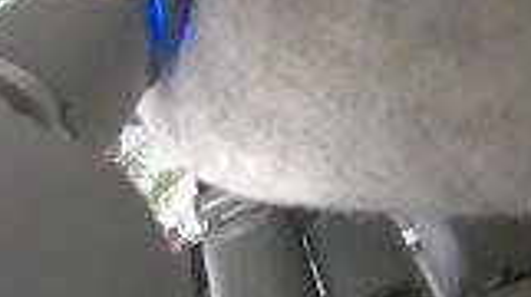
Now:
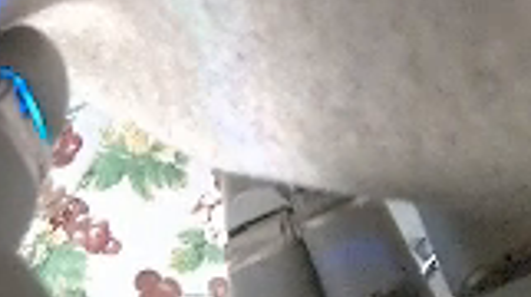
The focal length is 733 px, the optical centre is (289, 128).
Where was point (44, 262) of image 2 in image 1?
out of view
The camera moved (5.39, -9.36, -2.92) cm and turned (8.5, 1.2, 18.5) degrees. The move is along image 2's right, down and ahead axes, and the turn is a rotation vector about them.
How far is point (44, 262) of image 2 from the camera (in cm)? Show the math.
Match in image 1: out of view, so can't triangulate
Depth by eye: about 67.2 cm
